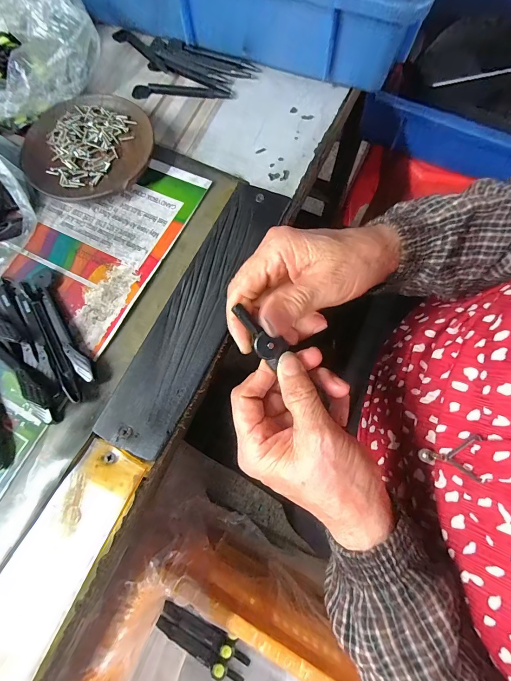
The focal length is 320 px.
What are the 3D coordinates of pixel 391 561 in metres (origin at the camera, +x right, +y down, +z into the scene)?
(0.076, 0.124, 0.178)

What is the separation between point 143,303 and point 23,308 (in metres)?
0.090

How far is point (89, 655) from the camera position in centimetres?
29.5

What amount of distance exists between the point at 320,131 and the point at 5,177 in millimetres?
278

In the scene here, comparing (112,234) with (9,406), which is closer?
(9,406)

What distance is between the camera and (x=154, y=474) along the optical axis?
22.3cm

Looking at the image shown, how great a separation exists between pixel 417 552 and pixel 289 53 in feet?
1.400

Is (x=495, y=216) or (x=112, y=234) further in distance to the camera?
(x=112, y=234)

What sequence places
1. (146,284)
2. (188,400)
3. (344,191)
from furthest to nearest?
1. (344,191)
2. (146,284)
3. (188,400)

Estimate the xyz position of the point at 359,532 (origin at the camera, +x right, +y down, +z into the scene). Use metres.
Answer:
(0.059, 0.108, 0.179)

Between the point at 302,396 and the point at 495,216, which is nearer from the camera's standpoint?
the point at 302,396

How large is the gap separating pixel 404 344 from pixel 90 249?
0.303 metres

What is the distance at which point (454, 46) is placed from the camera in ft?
1.526

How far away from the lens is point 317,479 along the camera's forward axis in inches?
7.08

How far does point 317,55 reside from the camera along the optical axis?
296 millimetres

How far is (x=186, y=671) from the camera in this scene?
0.404m

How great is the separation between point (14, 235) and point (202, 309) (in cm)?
18.2

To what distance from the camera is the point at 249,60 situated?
0.328m

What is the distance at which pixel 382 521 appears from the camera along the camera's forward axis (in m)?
0.180

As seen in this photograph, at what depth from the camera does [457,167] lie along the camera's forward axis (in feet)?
1.420

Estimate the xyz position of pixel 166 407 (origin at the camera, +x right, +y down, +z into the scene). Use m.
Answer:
(-0.060, 0.045, 0.215)

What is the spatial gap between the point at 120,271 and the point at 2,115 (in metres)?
0.192

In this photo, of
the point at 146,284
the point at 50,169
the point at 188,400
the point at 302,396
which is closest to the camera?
the point at 302,396
